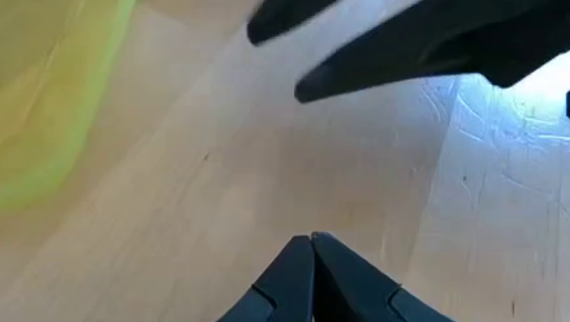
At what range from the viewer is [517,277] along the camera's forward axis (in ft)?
0.466

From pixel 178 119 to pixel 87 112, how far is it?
30mm

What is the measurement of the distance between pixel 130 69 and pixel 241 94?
0.042 m

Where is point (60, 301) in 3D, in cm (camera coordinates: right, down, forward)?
(-5.7, 3.6, 10.2)

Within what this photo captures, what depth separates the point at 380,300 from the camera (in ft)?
0.223

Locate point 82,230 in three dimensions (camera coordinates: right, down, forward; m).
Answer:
(-0.057, 0.019, 0.114)

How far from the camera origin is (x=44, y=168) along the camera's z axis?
121 millimetres

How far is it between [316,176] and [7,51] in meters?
0.117

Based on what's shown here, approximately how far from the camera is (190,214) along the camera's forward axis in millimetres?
125

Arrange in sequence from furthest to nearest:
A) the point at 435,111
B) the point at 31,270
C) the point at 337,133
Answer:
the point at 435,111
the point at 337,133
the point at 31,270

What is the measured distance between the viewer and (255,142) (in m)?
0.147

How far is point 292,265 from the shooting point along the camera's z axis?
0.270 feet

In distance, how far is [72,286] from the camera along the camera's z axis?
105 millimetres

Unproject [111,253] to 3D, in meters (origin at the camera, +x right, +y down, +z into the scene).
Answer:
(-0.048, 0.025, 0.112)

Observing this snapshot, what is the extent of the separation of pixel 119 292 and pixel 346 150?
90 millimetres

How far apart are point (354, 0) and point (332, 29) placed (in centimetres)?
2.9

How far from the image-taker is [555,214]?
163 mm

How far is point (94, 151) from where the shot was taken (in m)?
0.129

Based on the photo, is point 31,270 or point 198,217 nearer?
point 31,270

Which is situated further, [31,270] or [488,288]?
[488,288]

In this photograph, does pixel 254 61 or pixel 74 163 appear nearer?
pixel 74 163

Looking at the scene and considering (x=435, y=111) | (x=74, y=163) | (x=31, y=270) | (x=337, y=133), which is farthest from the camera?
(x=435, y=111)
